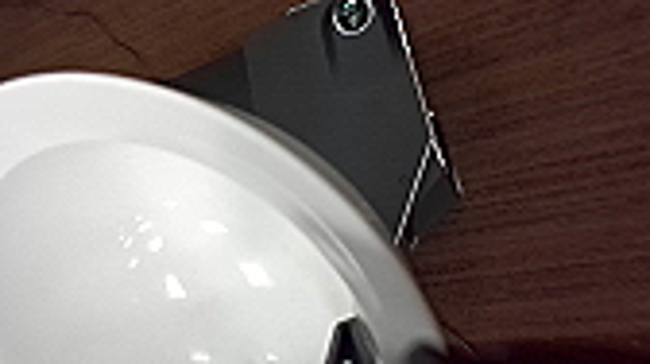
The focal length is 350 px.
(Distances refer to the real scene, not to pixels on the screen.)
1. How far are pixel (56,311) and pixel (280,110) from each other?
About 15.0 inches.
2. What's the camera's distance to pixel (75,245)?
I'd estimate 6.0 inches.
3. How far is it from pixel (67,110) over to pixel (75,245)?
I get 2.4 inches.
